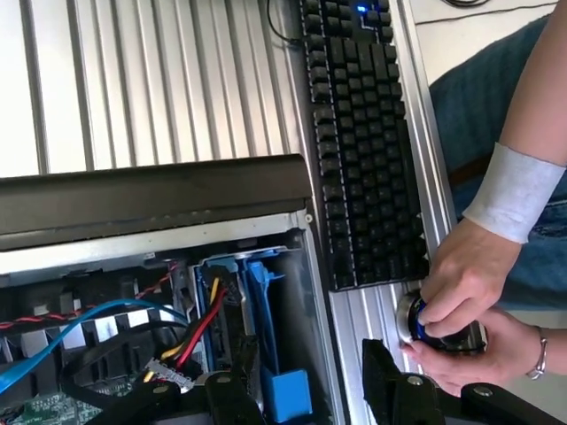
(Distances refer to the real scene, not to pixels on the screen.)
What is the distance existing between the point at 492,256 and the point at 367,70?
246 mm

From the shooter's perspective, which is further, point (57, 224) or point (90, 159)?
point (90, 159)

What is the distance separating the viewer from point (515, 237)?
337 mm

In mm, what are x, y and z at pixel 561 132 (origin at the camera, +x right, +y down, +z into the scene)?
(257, -78, 318)

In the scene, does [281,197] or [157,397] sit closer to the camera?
[157,397]

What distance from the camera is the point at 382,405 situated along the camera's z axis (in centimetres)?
10.1

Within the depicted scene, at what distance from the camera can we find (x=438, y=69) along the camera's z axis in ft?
2.132

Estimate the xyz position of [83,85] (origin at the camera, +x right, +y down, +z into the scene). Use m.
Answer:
(-0.200, -0.132, 0.347)

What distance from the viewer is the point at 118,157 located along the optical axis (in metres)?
0.347

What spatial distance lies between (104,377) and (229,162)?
169mm

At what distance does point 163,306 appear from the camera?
235 millimetres

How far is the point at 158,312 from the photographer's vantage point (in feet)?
0.791

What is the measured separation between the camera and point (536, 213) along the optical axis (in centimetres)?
33.7

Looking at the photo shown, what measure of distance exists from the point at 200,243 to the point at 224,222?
1.8cm

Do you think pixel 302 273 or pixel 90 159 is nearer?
pixel 302 273

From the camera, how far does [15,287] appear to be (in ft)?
0.719

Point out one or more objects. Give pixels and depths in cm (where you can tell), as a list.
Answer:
- ribbed aluminium table (159, 80): 36.9 cm
- disk (264, 297): 23.2 cm
- white band (515, 191)
- black keyboard (362, 142): 39.2 cm

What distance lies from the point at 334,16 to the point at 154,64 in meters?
0.214
